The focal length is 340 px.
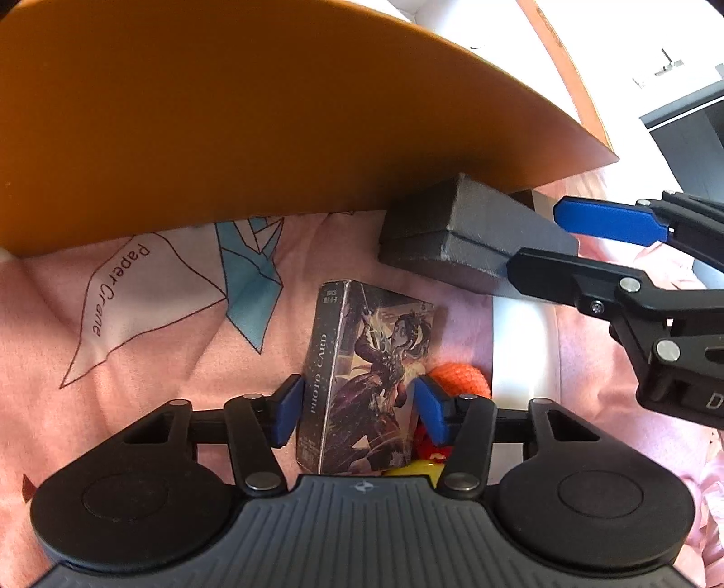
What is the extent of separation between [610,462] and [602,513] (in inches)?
0.67

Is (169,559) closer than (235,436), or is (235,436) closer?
(169,559)

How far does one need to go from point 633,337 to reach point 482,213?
0.07m

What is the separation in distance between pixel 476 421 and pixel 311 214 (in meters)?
0.11

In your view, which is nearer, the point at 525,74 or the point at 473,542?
the point at 473,542

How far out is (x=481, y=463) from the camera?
6.3cm

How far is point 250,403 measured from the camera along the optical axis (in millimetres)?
93

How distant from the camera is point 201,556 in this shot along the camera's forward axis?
0.04 meters

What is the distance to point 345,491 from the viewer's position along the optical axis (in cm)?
5.8

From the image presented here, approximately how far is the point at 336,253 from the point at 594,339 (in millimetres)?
183

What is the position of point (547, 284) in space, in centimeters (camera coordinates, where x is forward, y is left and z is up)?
(11.1, -6.8, 0.6)

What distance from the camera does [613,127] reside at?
0.20 m

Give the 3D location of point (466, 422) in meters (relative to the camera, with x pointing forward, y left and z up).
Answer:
(0.082, -0.027, -0.032)

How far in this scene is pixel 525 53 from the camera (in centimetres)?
17.8

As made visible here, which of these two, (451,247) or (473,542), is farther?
(451,247)

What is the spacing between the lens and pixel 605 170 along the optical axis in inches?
8.34

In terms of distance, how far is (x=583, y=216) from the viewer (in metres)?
0.14
